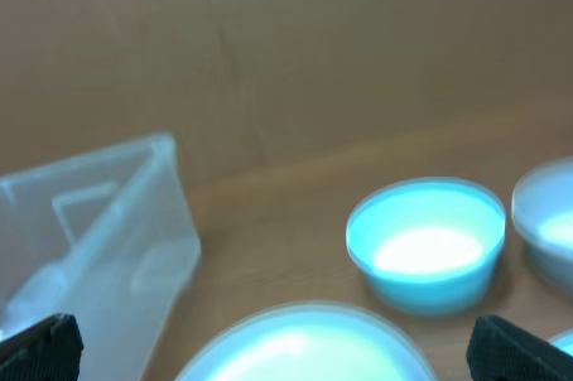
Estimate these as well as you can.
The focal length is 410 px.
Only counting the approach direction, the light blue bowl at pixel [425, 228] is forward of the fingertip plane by 263 millimetres.
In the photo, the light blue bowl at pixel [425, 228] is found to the right of the gripper.
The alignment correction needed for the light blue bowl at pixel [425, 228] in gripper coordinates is 146 millimetres to the right and 122 millimetres down.
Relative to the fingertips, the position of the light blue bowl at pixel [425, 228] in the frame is higher.
